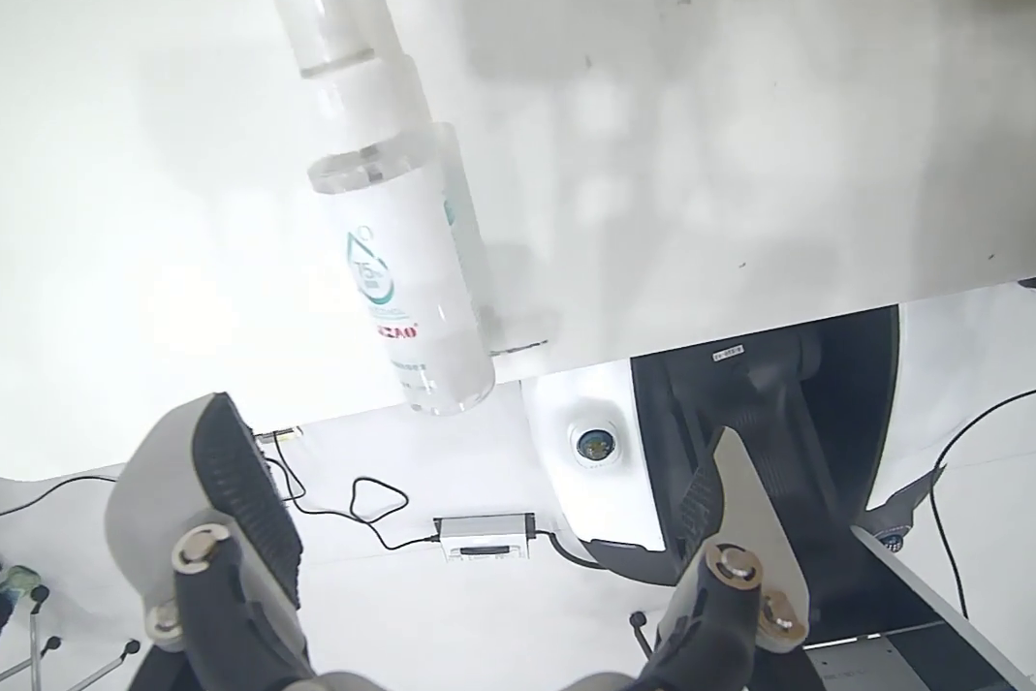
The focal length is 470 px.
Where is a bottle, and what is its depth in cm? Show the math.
Position in the image: (381, 182)
Opposite edges: (316, 190), (441, 160)
Apparent span = sqrt((441 - 316)**2 + (190 - 160)**2) = 129 px
Actual span ~ 3.8 cm
Distance = focal length * actual span / apparent span = 470 * 3.8 / 129 = 13.8 cm
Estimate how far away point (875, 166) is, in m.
0.15
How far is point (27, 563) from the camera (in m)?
1.58
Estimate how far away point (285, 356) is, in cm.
21.2
